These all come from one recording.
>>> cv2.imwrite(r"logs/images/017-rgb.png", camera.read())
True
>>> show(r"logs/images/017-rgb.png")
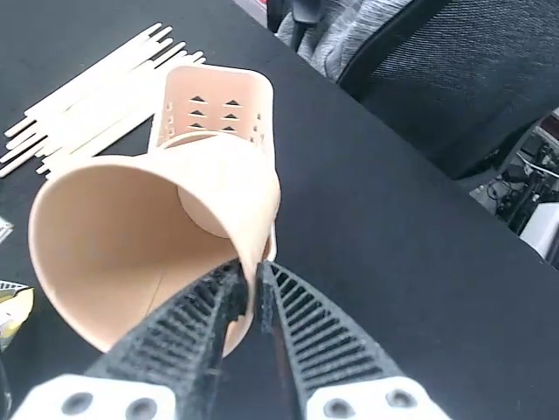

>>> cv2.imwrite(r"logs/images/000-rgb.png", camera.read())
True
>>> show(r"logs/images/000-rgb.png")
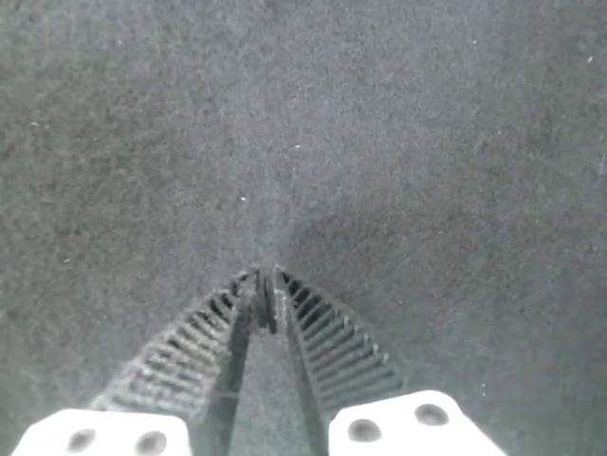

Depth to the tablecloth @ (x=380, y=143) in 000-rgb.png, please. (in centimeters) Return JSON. {"value_cm": 14}
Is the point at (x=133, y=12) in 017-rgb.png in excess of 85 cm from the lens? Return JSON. {"value": false}
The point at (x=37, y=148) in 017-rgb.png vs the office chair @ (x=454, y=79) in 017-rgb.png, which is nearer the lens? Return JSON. {"value": "point at (x=37, y=148) in 017-rgb.png"}
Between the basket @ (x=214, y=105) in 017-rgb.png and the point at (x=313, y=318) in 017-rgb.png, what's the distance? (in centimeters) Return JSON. {"value_cm": 21}
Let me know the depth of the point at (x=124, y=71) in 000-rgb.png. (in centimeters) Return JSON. {"value_cm": 14}
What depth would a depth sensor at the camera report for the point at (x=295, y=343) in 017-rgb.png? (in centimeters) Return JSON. {"value_cm": 10}
